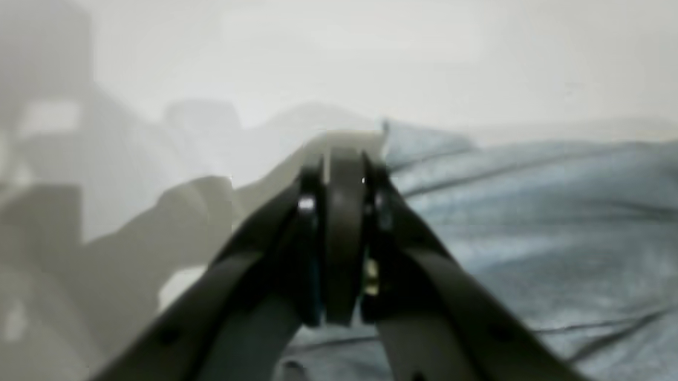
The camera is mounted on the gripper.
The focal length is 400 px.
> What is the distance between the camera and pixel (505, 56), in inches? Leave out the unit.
10.1
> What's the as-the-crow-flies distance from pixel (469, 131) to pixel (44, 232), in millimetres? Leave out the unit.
229
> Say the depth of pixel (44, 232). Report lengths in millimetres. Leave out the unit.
176
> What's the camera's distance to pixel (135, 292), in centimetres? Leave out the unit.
18.7
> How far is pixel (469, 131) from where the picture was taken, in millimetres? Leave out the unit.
248
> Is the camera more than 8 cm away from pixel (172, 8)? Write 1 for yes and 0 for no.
1
